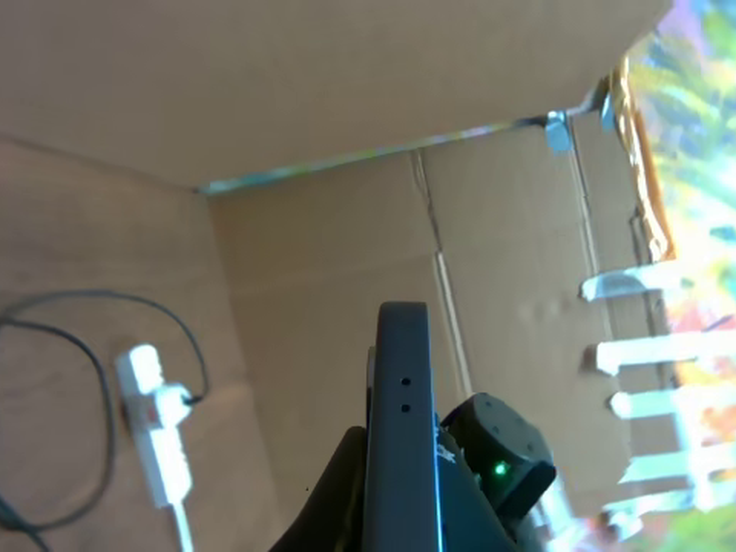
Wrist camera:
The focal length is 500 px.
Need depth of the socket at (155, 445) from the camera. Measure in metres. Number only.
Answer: 0.65
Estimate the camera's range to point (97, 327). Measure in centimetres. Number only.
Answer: 63
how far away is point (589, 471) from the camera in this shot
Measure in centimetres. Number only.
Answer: 99
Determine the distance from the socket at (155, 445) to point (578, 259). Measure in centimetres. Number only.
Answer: 79
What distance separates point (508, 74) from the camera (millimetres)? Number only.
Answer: 665
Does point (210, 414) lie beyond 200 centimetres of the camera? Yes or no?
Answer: No
